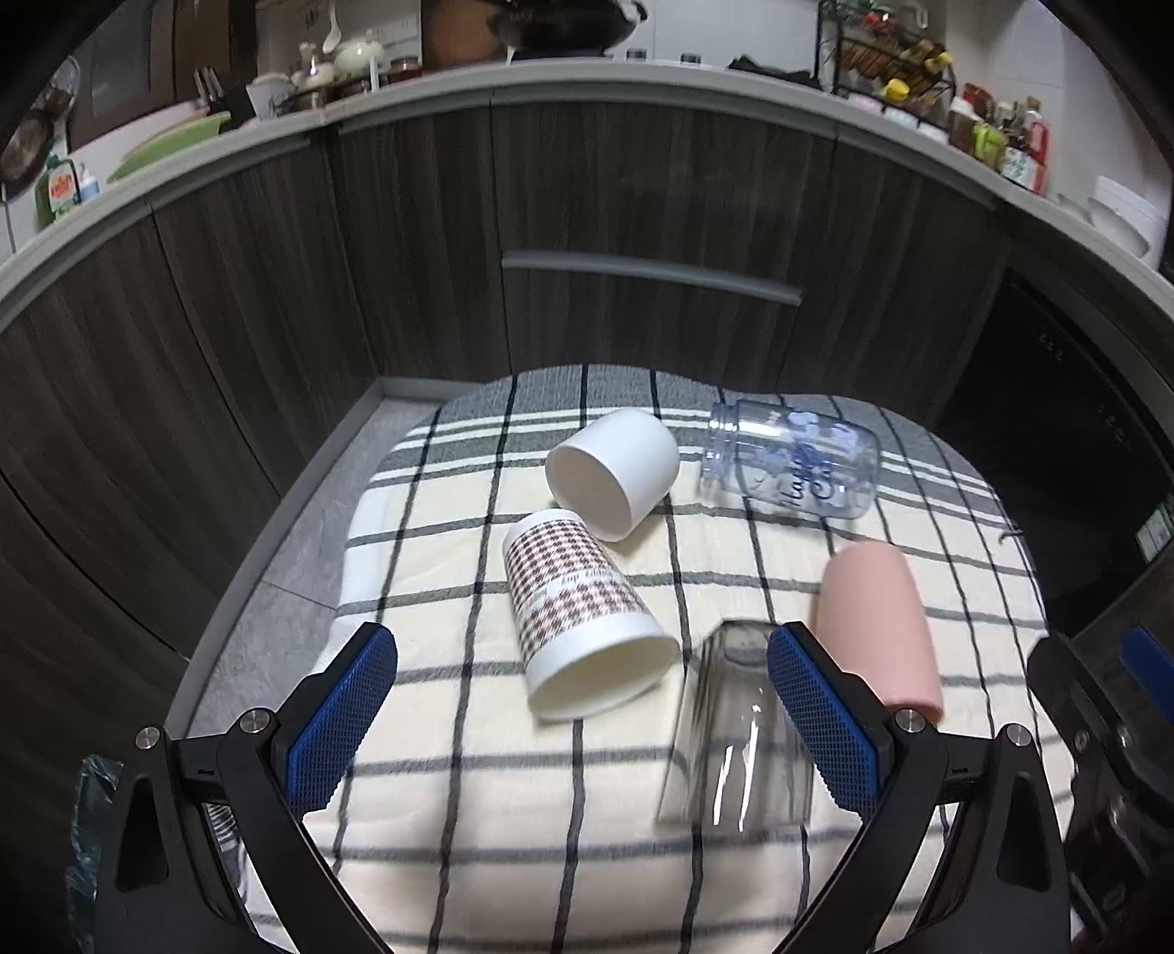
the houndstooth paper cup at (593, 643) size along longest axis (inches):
4.1
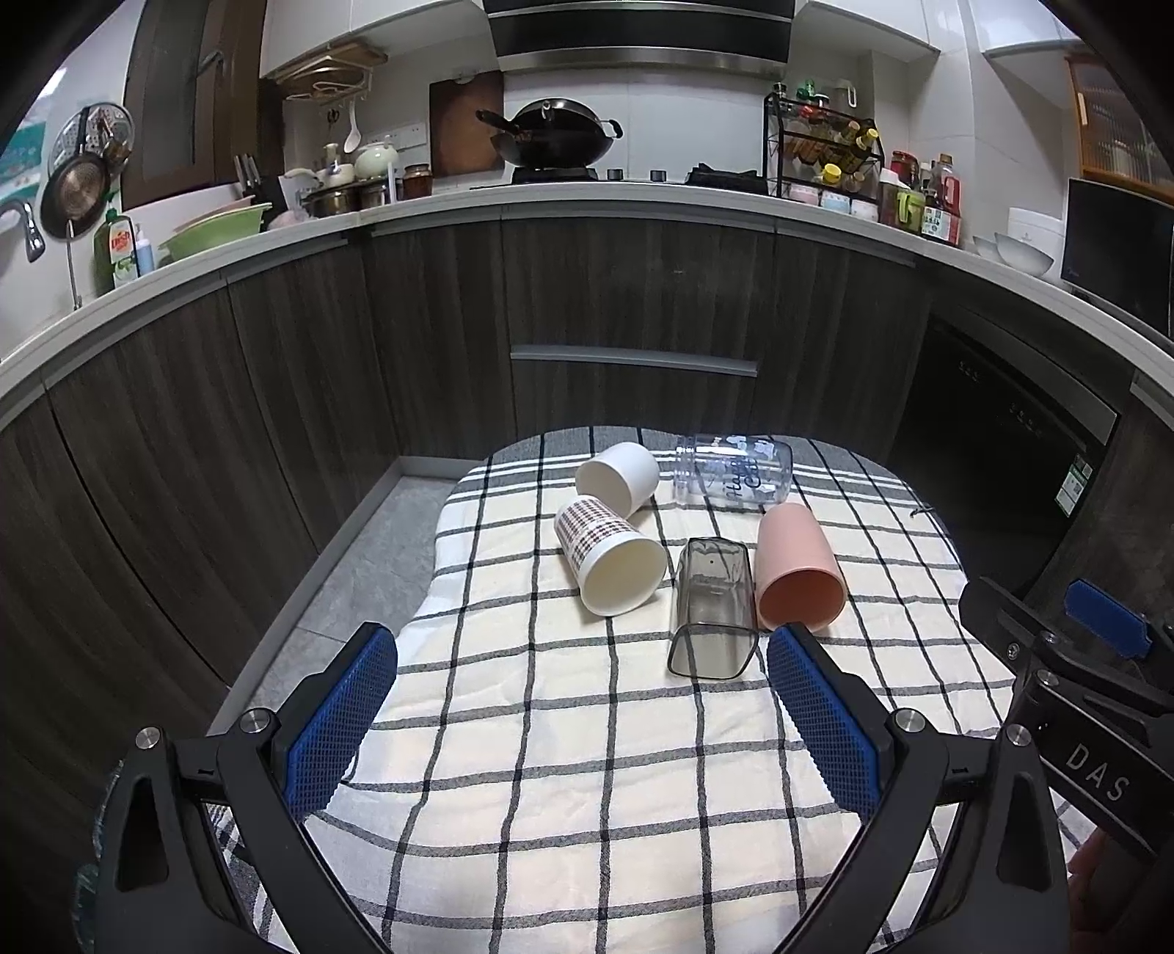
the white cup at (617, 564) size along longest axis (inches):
4.0
